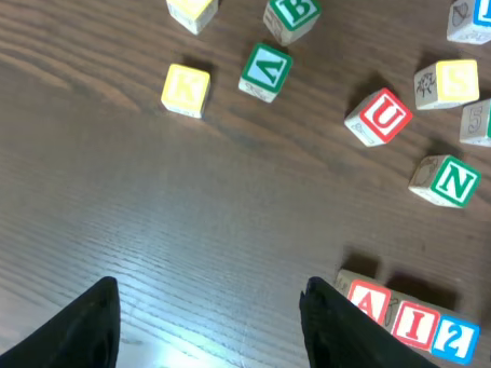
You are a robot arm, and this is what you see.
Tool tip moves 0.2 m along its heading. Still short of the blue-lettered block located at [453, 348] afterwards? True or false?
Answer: False
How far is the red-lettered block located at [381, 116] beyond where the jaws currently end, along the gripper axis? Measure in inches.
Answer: 7.0 in
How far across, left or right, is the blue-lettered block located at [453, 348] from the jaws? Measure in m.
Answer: 0.180 m right
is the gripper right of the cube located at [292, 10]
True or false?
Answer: False
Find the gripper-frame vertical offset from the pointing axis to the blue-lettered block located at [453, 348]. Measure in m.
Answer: 0.153 m down
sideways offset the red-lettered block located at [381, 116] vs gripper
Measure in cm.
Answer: 12.7 cm right
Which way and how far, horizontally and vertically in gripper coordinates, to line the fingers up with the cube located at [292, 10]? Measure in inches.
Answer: 2.5 in right, 2.7 in up
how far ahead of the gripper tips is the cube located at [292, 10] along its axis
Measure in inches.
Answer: 8.4 in
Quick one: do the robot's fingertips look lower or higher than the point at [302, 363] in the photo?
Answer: Higher
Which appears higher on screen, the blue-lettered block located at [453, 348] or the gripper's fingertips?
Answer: The gripper's fingertips
